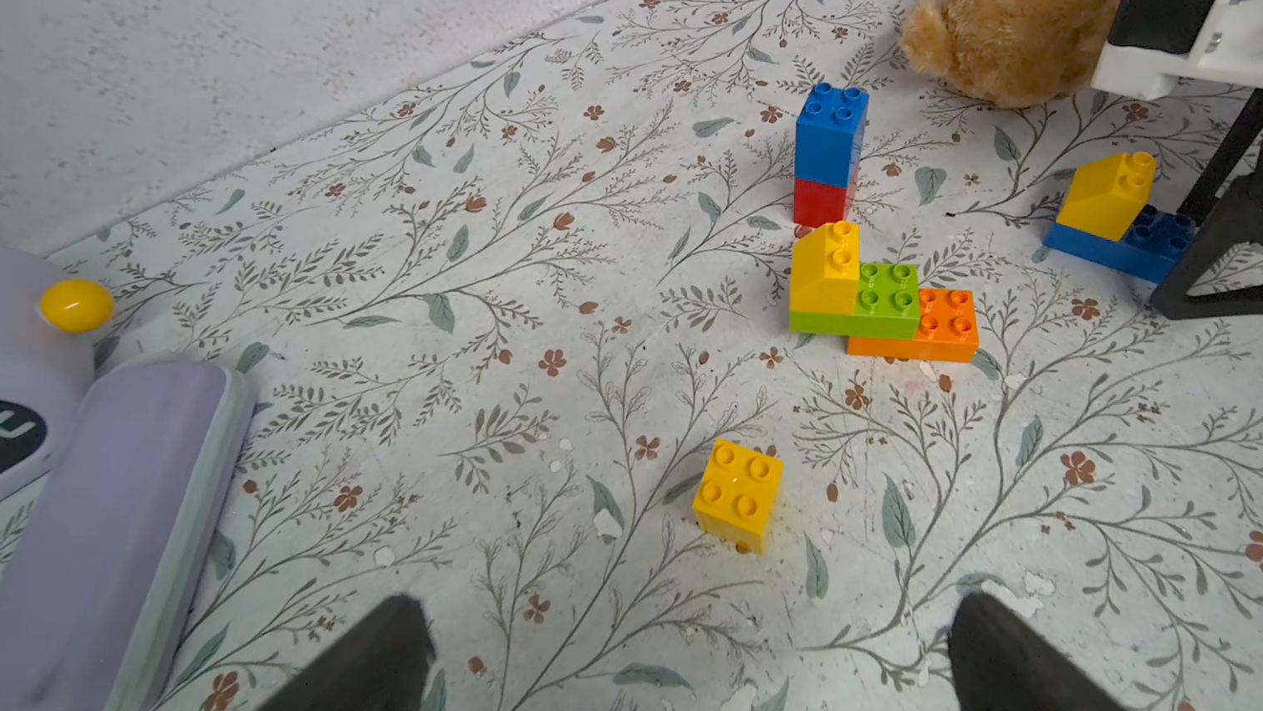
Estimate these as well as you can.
In the real world, how wide is the separate blue brick at (833, 109)?
Answer:
approx. 3.5 centimeters
The separate blue brick at (833, 109) and the yellow brick at (1112, 186): distance?
Answer:
approx. 14.5 centimeters
Please tell me the depth of the yellow brick at (1112, 186) as seen from the camera.
Answer:
approx. 28.5 centimeters
